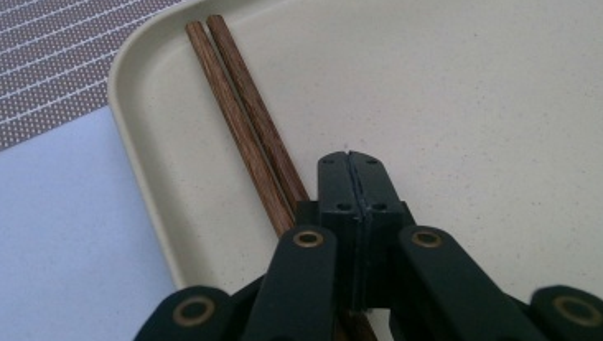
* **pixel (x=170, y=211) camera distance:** 0.11 metres
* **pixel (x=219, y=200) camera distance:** 0.12 metres
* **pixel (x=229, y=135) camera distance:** 0.13 metres
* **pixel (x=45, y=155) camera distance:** 0.13 metres
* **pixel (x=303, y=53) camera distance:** 0.14 metres
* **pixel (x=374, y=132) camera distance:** 0.12 metres
